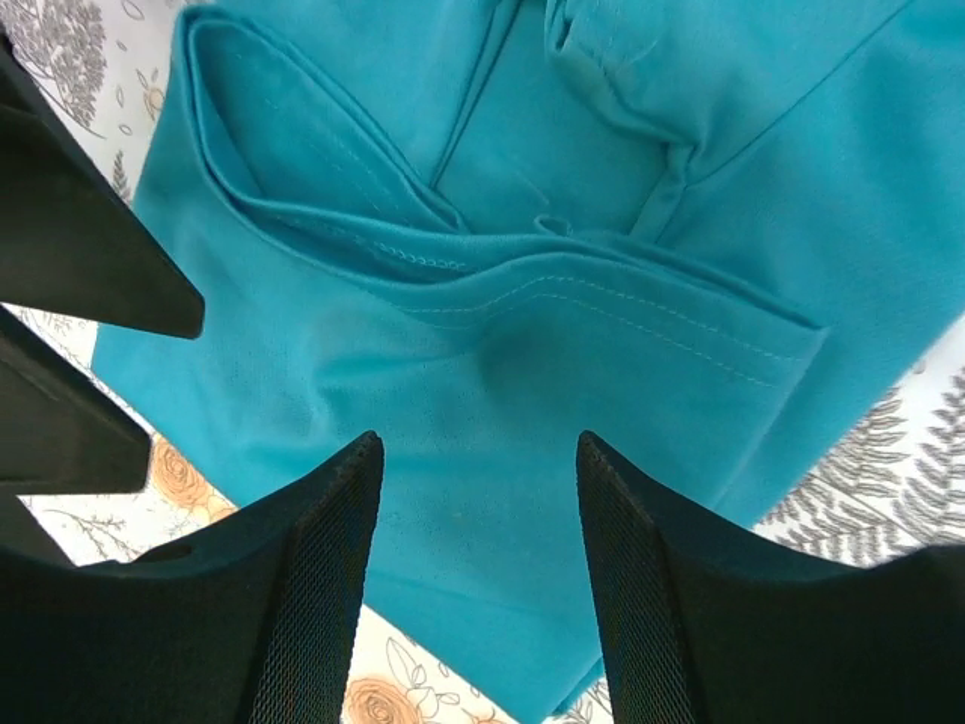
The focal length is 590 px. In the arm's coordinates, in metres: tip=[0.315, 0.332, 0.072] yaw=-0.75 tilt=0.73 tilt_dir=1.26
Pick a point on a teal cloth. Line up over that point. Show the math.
Teal cloth: at (359, 142)
Where the gripper would land: (523, 404)
Offset right in the picture: about -0.055 m
Offset up in the picture: about 0.080 m
Picture right, in the arm's axes = (cos(yaw), sin(yaw)) = (cos(-0.75), sin(-0.75)) = (0.732, -0.682)
Picture up, in the arm's axes = (-sin(yaw), cos(yaw)) = (0.682, 0.732)
Move = offset right * picture right + offset up * picture up = -0.055 * (0.732, -0.682) + 0.080 * (0.682, 0.732) = (0.014, 0.096) m
Goal = tip + move = (0.315, 0.332) + (0.014, 0.096) = (0.329, 0.428) m
Distance to move = sqrt(0.014^2 + 0.096^2) = 0.097 m
Lined up to begin with (within 0.02 m)? 0.097 >= 0.02, so no
